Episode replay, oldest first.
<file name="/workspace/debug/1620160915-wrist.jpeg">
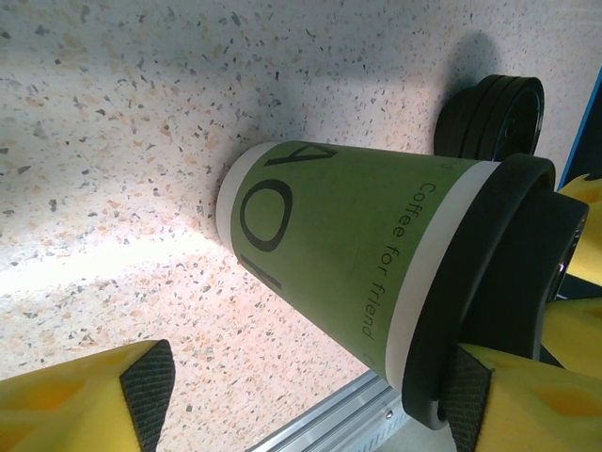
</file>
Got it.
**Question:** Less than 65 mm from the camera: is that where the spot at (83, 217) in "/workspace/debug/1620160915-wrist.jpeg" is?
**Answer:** No.

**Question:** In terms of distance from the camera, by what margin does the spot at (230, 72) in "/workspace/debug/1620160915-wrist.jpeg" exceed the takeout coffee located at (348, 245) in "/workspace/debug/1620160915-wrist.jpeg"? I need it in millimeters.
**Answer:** ~44 mm.

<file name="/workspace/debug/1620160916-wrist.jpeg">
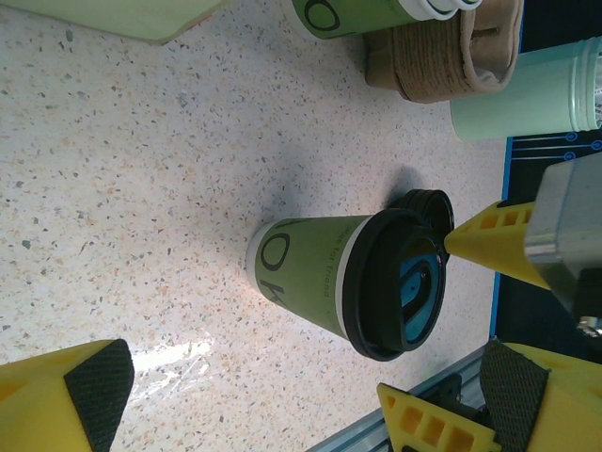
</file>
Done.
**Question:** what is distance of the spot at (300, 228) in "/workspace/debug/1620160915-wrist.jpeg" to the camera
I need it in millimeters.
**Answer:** ~121 mm.

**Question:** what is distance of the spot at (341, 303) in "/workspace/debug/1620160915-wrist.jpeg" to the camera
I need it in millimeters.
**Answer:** ~107 mm.

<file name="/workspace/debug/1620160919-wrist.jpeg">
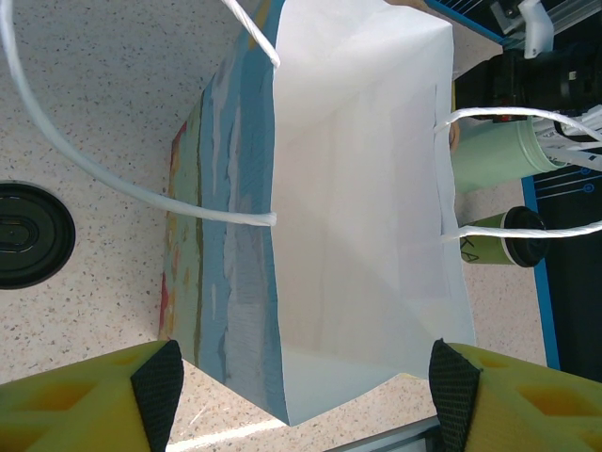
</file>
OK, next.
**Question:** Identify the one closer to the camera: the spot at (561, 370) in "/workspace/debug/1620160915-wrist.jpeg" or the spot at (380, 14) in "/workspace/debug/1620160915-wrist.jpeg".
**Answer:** The spot at (561, 370) in "/workspace/debug/1620160915-wrist.jpeg".

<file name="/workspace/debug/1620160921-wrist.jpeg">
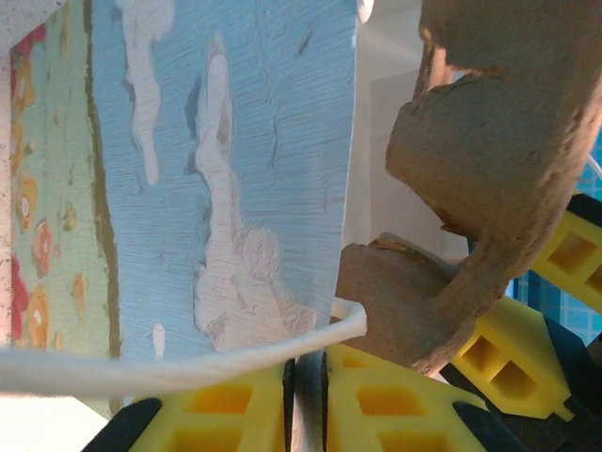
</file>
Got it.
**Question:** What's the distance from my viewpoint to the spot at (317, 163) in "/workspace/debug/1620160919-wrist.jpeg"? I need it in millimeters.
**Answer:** ~329 mm.

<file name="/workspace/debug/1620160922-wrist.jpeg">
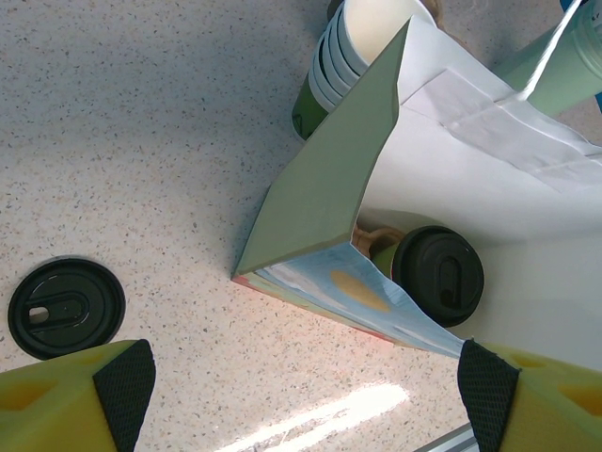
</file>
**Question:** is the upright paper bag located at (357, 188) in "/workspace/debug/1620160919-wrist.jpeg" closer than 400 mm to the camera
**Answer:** Yes.

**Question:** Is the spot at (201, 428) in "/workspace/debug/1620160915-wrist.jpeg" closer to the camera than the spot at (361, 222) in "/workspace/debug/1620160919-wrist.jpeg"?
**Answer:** Yes.

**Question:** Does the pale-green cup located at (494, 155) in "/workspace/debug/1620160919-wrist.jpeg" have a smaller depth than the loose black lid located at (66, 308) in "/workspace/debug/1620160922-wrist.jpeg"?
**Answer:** No.

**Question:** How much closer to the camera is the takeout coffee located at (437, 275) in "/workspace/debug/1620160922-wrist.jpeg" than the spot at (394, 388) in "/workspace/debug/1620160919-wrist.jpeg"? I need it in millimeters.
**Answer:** 190 mm.

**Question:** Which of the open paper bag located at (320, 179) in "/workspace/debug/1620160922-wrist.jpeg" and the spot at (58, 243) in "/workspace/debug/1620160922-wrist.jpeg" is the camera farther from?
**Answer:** The spot at (58, 243) in "/workspace/debug/1620160922-wrist.jpeg".

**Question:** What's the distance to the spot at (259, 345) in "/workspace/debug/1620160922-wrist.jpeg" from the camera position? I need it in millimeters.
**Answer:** ~372 mm.

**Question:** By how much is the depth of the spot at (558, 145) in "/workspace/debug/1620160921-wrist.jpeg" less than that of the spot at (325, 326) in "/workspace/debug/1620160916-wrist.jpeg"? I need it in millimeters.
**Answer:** 145 mm.

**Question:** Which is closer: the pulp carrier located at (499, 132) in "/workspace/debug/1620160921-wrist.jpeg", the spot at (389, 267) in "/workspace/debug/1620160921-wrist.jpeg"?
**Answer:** The pulp carrier located at (499, 132) in "/workspace/debug/1620160921-wrist.jpeg".

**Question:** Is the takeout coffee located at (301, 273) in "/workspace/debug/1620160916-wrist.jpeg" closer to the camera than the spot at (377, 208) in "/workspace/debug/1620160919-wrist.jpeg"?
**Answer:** Yes.

